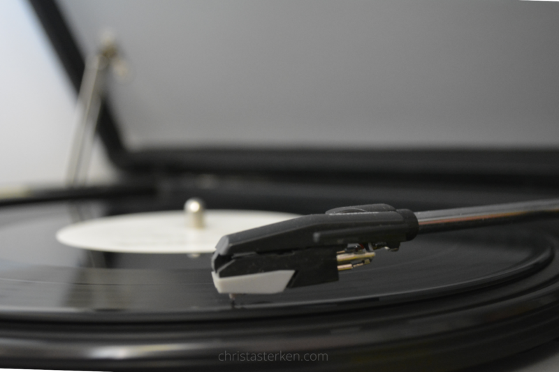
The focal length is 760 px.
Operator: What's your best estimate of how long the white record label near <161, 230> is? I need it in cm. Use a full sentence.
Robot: Tip to tip, the white record label near <161, 230> measures about 9.4cm.
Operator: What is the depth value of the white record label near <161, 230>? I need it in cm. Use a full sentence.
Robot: From the lens, the white record label near <161, 230> is about 30.6cm away.
